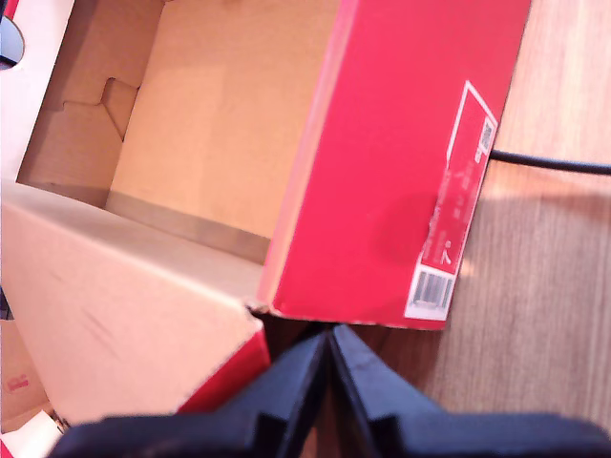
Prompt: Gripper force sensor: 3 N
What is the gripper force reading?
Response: 3 N.

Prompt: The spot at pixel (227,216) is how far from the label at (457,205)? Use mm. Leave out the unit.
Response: 170

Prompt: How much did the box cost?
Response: Can't tell from the photo.

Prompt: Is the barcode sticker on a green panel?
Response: No, the panel is red.

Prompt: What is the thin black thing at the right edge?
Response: A cable.

